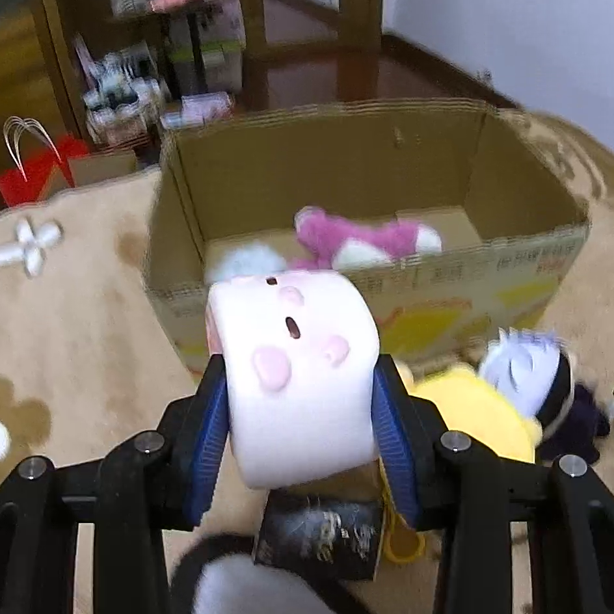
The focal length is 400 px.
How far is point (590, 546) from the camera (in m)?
0.041
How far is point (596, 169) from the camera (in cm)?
41.9
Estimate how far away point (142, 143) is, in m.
1.133
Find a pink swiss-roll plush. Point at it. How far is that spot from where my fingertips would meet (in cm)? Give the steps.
Where the fingertips would meet: pixel (300, 367), depth ≈ 13.1 cm
Pink swiss-roll plush: pixel (300, 376), depth ≈ 10.6 cm
Ahead = object depth − fingertip depth = 10.6 − 13.1 = -2.5 cm
Right of the fingertips ≈ 0.0 cm
Down from the fingertips ≈ -0.4 cm
Distance = √(ahead² + right² + down²) = √((-2.5)² + 0.0² + (-0.4)²) = 2.5 cm
